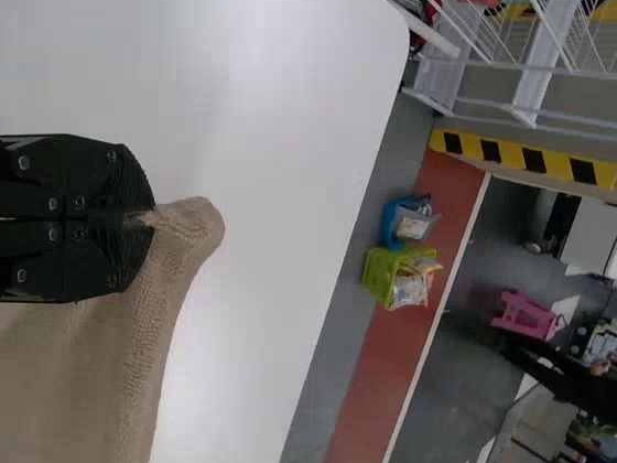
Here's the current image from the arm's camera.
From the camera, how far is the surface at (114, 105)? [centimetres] About 27.1 centimetres.
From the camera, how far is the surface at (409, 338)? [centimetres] About 276.2 centimetres.
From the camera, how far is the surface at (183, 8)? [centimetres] About 27.9 centimetres.
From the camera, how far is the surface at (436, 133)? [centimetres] About 211.3 centimetres.
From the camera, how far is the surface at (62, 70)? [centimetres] About 24.4 centimetres.
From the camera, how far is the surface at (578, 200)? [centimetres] About 356.6 centimetres.
